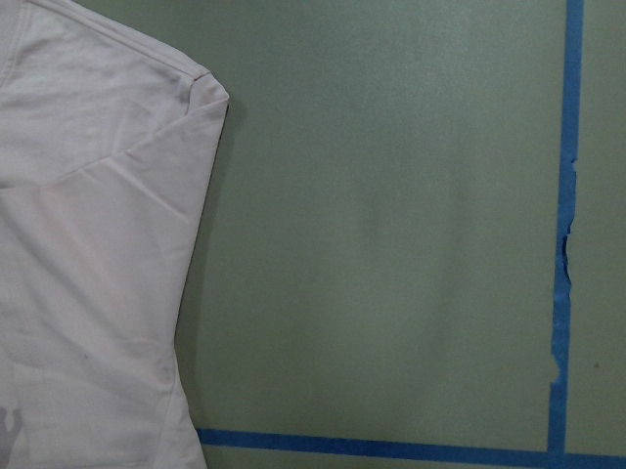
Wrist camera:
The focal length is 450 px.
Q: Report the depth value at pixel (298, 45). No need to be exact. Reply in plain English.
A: Seen from the camera, pixel (298, 45) lies at a depth of 28 centimeters.
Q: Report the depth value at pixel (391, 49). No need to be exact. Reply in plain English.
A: Seen from the camera, pixel (391, 49) lies at a depth of 27 centimeters.
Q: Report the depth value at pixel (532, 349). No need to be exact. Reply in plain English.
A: Seen from the camera, pixel (532, 349) lies at a depth of 26 centimeters.
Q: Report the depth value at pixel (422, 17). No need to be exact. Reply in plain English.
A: Seen from the camera, pixel (422, 17) lies at a depth of 27 centimeters.
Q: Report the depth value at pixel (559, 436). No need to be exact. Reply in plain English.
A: Seen from the camera, pixel (559, 436) lies at a depth of 26 centimeters.
